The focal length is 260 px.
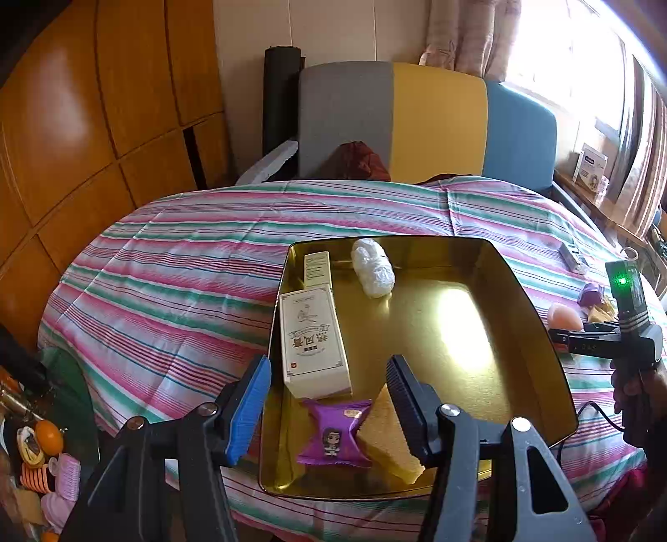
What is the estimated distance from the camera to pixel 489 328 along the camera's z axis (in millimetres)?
270

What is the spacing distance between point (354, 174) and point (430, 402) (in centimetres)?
89.0

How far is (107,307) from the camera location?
0.33 m

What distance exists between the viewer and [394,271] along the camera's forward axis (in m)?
0.34

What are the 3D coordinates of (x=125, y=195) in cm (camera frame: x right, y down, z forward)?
(-71.9, -34.0, 65.2)

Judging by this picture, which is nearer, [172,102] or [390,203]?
[390,203]

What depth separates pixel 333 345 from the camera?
0.681ft

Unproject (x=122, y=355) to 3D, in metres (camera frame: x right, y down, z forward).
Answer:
(-0.283, 0.089, 0.261)

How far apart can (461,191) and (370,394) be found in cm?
47.2

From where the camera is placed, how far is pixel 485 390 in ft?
0.72

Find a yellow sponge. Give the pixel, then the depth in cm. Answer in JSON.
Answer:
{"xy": [387, 434], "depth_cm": 16.8}

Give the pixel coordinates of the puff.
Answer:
(564, 318)

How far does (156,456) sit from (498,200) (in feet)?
2.08

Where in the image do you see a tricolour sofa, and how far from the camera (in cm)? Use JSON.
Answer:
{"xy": [416, 120], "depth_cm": 77.1}

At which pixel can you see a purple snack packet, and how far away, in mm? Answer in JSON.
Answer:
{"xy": [333, 434], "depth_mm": 173}

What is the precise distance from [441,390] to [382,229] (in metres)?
0.28

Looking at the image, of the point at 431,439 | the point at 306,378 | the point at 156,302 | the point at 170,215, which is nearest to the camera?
the point at 431,439

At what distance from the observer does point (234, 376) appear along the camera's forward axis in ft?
0.82

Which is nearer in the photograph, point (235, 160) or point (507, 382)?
point (507, 382)

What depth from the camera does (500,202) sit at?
0.45m

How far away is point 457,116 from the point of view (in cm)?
71.5

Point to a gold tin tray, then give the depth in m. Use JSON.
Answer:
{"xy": [492, 266], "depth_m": 0.295}

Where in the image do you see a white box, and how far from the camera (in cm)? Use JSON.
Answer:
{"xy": [312, 337], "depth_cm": 21.5}
